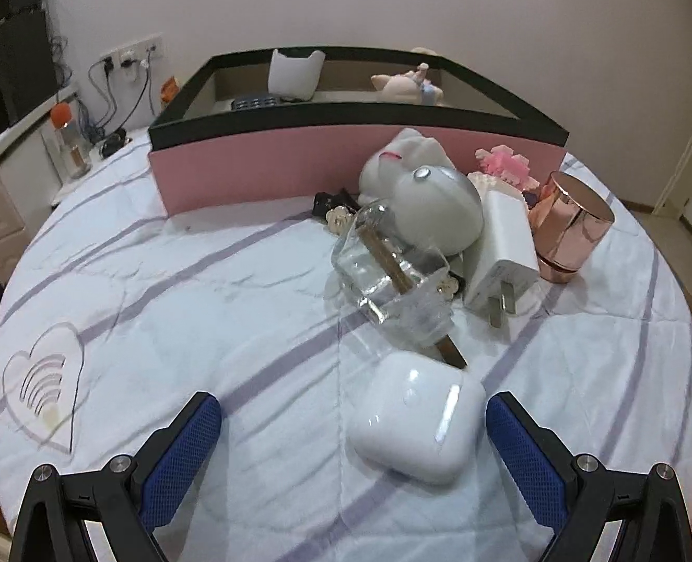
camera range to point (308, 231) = 16.8 centimetres
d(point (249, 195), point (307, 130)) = 5.1 centimetres
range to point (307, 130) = 15.6 centimetres
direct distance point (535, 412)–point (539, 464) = 5.0 centimetres
